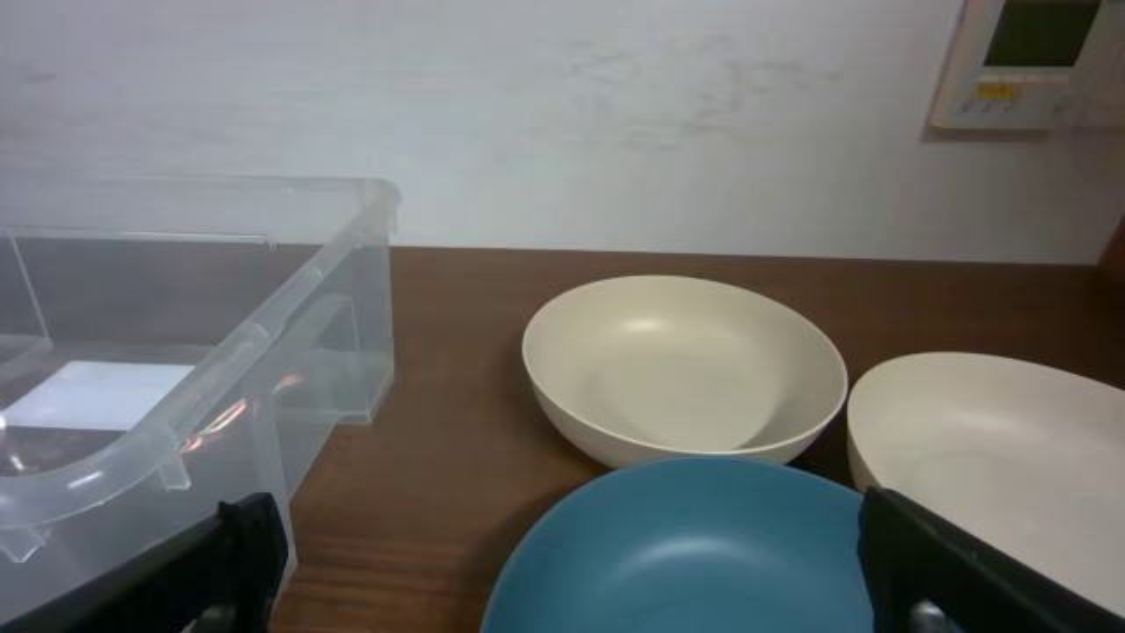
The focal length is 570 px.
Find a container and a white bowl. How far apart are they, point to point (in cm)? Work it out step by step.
Container: pixel (162, 298), depth: about 41.2 cm
White bowl: pixel (681, 368), depth: about 42.0 cm
Difference in the image plane: about 38.2 cm
Depth difference = 42.0 - 41.2 = 0.8 cm
Total distance = sqrt(difference in the image plane^2 + depth difference^2) = sqrt(38.2^2 + 0.8^2) = 38.2 cm
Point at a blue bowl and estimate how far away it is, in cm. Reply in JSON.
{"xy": [696, 544], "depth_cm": 27.6}
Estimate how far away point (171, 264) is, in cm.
39.9
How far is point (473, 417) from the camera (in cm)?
37.4
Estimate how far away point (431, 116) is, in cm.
56.5
